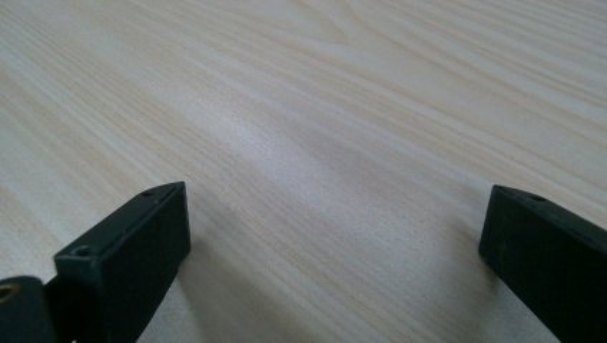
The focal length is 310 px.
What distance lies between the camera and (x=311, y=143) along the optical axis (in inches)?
4.56

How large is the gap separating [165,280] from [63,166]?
7.4cm

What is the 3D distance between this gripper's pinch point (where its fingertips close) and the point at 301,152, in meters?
0.02

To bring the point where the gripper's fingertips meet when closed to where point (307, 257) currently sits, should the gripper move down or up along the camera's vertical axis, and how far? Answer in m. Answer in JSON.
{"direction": "down", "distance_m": 0.020}

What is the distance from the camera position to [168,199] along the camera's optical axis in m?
0.07

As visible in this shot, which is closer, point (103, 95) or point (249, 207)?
point (249, 207)

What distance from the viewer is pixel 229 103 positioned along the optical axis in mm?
125

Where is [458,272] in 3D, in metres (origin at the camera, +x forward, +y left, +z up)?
(0.095, -0.048, -0.031)

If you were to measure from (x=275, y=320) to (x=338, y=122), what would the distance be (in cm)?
7.3

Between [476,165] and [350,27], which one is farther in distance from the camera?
[350,27]

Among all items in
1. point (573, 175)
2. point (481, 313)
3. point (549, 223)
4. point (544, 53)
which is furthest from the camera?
point (544, 53)

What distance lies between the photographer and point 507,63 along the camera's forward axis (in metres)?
0.14

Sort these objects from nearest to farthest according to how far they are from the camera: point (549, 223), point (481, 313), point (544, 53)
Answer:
point (549, 223)
point (481, 313)
point (544, 53)

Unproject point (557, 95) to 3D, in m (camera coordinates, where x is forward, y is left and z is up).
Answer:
(0.126, -0.104, 0.031)

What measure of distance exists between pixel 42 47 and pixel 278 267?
14.7 centimetres

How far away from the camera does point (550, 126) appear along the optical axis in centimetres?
11.9

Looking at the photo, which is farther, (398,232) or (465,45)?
(465,45)

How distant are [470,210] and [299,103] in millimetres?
73

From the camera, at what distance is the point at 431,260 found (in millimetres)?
96

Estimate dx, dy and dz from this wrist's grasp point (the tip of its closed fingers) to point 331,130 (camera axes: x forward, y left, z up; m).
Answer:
(0.006, -0.002, 0.022)

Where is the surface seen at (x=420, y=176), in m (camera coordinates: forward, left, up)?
(0.110, -0.041, -0.002)

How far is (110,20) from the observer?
0.15m

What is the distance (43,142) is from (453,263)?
0.496 ft

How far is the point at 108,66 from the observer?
0.13 metres

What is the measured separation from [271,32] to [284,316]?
0.394 feet

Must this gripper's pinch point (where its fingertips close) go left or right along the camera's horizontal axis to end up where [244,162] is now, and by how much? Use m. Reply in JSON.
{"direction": "left", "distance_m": 0.030}

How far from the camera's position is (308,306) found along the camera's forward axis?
3.56 inches
